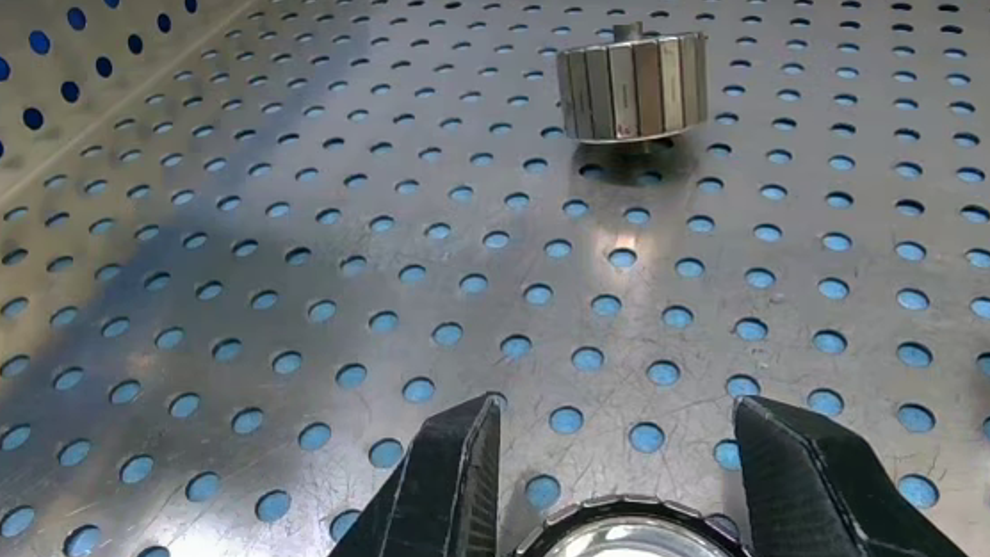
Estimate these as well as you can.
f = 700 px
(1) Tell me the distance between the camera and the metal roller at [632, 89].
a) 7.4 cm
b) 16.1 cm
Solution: b
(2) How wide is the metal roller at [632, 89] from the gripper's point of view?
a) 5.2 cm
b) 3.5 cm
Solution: b
